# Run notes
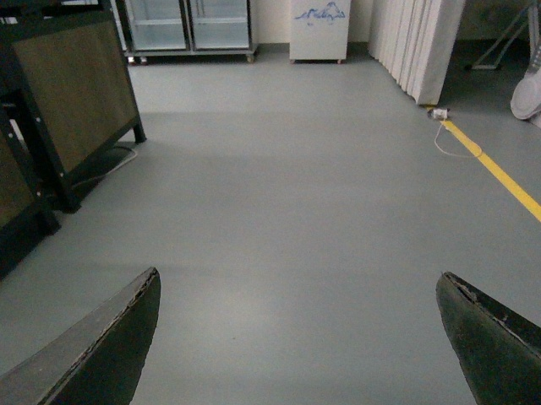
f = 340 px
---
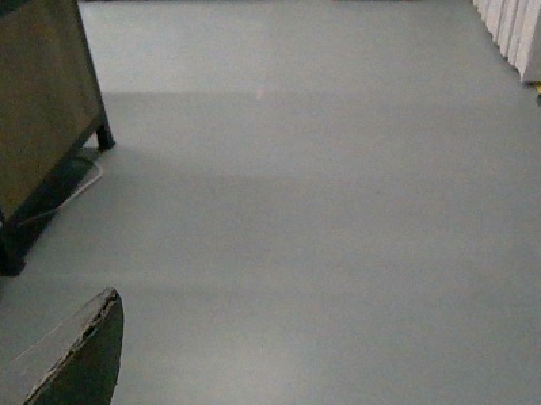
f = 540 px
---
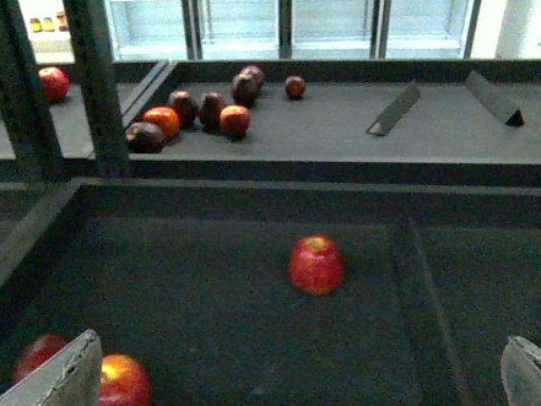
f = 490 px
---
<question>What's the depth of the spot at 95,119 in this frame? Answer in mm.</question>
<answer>880</answer>
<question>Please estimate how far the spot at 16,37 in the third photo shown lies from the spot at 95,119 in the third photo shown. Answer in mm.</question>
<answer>173</answer>
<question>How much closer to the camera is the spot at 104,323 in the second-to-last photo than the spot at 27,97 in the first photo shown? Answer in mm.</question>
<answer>959</answer>
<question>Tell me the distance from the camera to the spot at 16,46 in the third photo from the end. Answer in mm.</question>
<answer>1019</answer>
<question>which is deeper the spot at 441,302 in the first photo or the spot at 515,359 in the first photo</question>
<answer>spot at 441,302 in the first photo</answer>
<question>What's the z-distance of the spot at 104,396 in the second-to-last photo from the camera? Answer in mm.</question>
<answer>93</answer>
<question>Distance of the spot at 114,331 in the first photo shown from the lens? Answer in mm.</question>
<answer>74</answer>
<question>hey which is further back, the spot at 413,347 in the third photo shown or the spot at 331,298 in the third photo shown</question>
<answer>spot at 331,298 in the third photo shown</answer>
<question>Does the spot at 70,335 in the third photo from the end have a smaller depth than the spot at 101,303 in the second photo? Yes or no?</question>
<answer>yes</answer>
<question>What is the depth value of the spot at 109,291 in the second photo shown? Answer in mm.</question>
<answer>106</answer>
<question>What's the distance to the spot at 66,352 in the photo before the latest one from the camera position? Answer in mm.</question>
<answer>81</answer>
